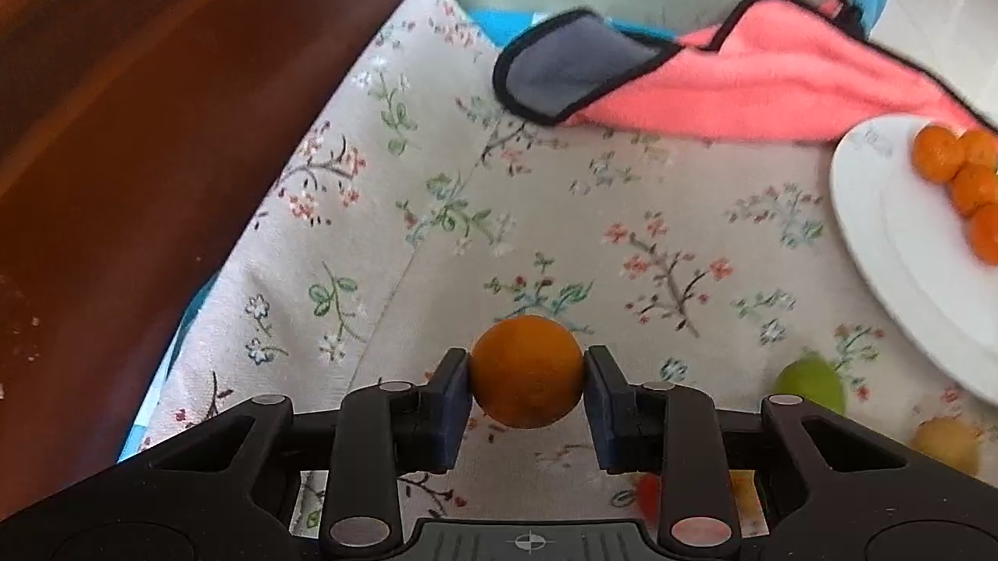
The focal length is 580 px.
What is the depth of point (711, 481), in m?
0.07
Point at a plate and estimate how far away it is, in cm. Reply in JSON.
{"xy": [953, 303], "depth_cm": 21.6}
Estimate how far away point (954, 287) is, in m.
0.22
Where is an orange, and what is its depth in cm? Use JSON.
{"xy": [524, 363], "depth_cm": 13.2}
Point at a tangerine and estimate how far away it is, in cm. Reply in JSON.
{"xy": [936, 148], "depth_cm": 26.2}
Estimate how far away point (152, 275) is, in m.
0.15
